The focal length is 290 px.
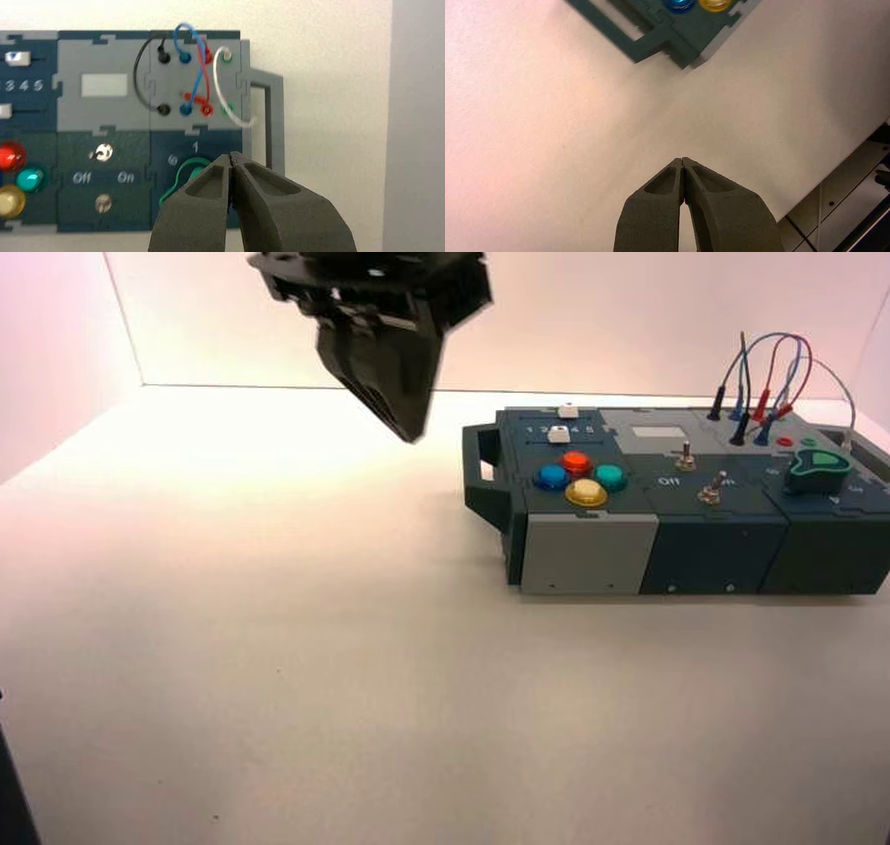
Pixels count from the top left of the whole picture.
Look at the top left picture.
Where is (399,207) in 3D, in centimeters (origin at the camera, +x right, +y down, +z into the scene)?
(23.6, 10.8, 38.8)

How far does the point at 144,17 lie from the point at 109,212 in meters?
0.257

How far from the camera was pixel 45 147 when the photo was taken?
11.67 inches

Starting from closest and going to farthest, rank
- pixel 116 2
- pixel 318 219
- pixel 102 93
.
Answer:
pixel 318 219 → pixel 102 93 → pixel 116 2

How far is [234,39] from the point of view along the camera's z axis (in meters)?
0.307

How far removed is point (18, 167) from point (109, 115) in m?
0.110

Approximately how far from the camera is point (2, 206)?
288 mm

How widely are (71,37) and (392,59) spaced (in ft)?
1.373

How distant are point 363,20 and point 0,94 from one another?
46.8 centimetres

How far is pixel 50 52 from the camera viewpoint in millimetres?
294

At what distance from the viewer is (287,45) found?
399 millimetres

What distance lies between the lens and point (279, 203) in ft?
0.276

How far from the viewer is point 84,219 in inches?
11.86

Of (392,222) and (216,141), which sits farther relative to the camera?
(392,222)

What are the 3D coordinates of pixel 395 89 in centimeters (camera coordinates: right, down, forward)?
(24.2, -5.2, 40.0)

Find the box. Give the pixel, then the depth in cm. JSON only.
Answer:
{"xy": [99, 116], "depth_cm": 29.9}

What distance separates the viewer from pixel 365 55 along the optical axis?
16.02 inches

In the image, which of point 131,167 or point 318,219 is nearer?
point 318,219
